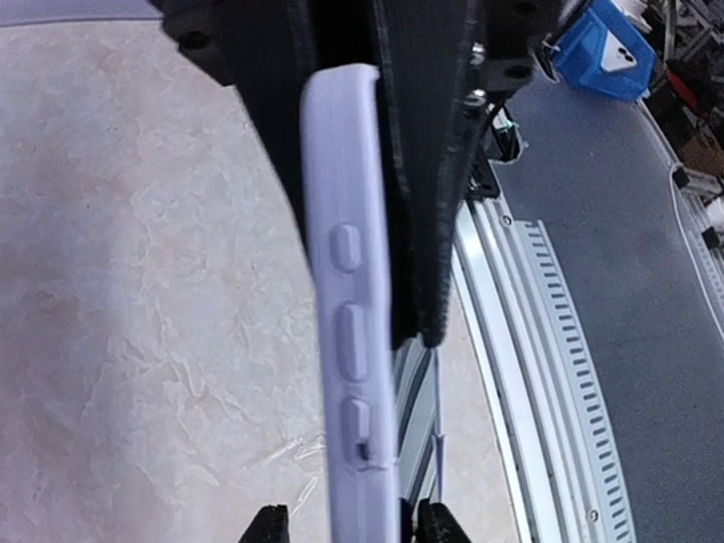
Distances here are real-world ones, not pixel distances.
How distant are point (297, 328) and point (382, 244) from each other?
25.4 cm

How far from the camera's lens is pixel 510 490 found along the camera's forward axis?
310 mm

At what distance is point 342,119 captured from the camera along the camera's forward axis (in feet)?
0.23

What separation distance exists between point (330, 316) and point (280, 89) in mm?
49

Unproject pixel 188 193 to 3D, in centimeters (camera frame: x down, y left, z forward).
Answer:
(-5.9, 12.9, 33.3)

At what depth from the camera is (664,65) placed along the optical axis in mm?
2497

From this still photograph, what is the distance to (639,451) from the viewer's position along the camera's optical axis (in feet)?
1.21

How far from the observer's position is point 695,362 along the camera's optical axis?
46.1cm

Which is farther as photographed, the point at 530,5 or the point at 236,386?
the point at 236,386

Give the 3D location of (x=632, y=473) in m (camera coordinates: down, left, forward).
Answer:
(0.181, -0.250, 0.355)

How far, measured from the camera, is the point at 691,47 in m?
2.55

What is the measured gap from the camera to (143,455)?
0.24 metres

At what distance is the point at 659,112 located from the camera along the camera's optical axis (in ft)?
8.11

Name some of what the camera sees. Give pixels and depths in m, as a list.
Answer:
- metal rail (544, 410): 0.352 m

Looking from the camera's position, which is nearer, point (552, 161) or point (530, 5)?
point (530, 5)

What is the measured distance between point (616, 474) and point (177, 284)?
0.39 metres

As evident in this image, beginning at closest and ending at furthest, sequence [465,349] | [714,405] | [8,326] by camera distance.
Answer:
[8,326], [465,349], [714,405]
